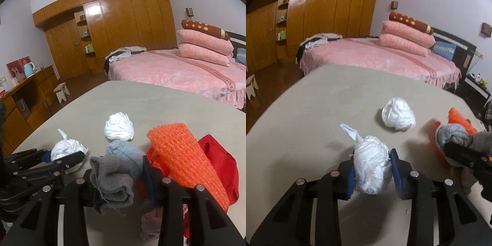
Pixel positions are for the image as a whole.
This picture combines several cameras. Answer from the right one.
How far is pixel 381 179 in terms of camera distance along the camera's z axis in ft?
0.293

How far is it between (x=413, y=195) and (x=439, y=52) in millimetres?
2066

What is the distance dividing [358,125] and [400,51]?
3.901 feet

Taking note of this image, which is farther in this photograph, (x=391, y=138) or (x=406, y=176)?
(x=391, y=138)

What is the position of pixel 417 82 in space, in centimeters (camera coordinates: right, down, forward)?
(16.1, -13.6, 34.9)

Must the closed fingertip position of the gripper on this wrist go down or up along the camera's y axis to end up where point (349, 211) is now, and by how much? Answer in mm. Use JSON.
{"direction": "down", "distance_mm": 59}

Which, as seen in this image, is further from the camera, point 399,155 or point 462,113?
point 462,113

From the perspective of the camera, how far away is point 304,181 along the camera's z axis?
0.066 metres

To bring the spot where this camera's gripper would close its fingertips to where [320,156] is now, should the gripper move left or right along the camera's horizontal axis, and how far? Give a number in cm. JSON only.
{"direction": "left", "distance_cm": 7.2}

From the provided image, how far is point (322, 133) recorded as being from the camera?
166mm

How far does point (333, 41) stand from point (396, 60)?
36.37 inches

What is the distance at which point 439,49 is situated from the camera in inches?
53.70

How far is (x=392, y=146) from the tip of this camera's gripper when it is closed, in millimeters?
45

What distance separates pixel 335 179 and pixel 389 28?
1396 millimetres

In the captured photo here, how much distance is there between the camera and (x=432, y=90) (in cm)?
32.7

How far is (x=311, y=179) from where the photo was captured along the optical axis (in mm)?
116

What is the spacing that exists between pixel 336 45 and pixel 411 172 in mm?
1180

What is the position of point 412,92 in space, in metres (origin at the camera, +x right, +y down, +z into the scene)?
(0.117, -0.085, 0.293)

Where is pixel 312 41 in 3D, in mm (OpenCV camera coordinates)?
(-668, -946, 996)

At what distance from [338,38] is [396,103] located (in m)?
1.770

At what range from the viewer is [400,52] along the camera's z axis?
3.188 feet

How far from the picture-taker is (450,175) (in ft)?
0.439

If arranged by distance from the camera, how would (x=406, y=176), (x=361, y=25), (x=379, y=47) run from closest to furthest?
(x=406, y=176) → (x=379, y=47) → (x=361, y=25)

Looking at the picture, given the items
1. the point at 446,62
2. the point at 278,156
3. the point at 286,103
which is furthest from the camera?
the point at 446,62

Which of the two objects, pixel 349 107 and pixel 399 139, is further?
pixel 349 107

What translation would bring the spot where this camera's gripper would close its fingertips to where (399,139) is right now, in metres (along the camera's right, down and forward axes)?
(0.041, -0.011, 0.045)

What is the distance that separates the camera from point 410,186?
66 mm
